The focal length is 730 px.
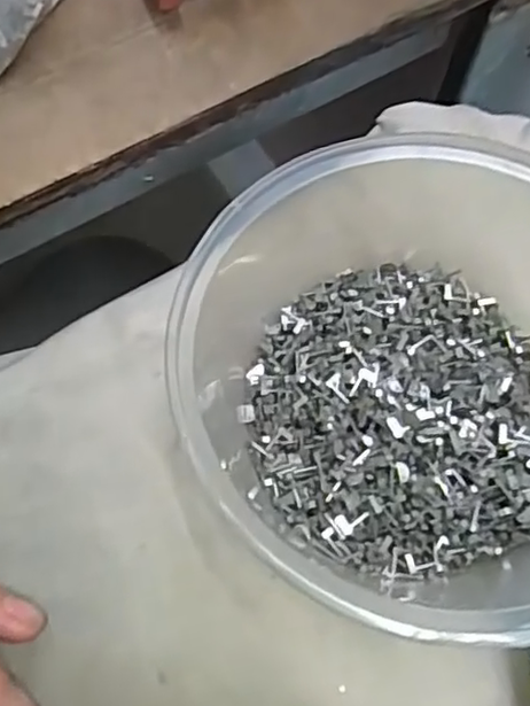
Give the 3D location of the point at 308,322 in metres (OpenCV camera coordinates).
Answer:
(0.015, -0.011, 0.261)

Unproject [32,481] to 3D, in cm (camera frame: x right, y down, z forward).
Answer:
(-8.1, 4.5, 25.6)

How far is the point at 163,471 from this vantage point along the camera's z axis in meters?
0.255

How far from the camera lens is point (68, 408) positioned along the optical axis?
26.7 centimetres

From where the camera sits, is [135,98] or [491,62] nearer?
[135,98]

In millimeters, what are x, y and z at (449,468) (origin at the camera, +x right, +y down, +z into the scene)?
(57, 36, 239)

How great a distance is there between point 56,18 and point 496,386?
23.3 centimetres

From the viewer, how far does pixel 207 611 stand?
0.241 m

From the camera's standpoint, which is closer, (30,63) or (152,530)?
(152,530)

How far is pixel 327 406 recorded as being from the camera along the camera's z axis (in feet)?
0.810

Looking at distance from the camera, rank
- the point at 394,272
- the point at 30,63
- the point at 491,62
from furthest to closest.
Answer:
1. the point at 491,62
2. the point at 30,63
3. the point at 394,272

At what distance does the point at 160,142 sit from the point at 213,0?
0.077 m

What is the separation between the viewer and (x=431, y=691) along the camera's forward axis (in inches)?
9.31

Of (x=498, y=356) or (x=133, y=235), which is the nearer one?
(x=498, y=356)

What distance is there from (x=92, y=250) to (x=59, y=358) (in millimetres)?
178

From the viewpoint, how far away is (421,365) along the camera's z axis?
0.243 metres

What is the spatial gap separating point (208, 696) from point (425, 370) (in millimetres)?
119

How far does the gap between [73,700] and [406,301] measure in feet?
0.540

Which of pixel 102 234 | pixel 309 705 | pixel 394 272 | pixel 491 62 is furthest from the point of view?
pixel 102 234

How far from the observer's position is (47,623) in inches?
9.38

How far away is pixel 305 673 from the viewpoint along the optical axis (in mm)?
233

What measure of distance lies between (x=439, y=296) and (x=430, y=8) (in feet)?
0.448

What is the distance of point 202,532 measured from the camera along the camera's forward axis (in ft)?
0.818
